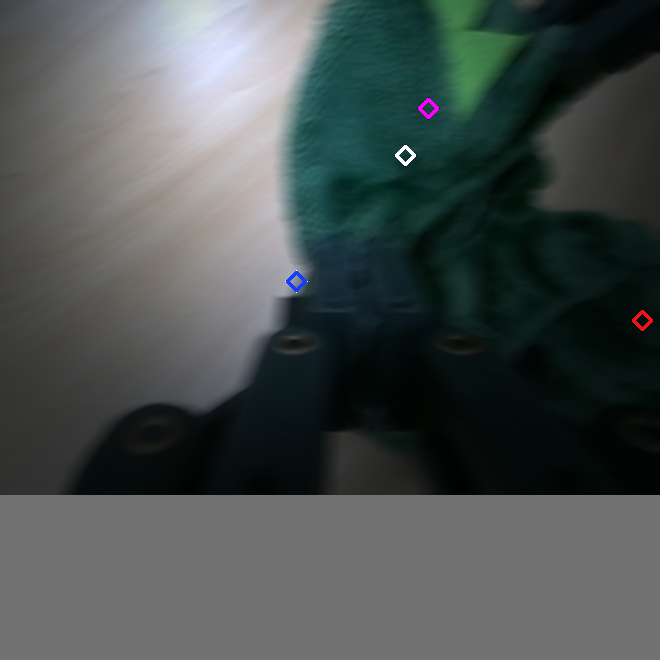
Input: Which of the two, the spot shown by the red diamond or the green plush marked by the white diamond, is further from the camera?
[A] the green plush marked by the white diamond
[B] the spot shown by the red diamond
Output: B
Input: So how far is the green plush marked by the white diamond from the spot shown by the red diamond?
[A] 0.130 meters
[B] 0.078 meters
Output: A
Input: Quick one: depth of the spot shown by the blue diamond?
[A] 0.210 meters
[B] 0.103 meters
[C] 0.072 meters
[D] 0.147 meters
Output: A
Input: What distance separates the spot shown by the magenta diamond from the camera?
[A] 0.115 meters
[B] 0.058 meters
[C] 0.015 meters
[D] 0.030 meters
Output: A
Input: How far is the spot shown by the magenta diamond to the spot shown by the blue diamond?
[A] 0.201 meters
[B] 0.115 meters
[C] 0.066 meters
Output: B
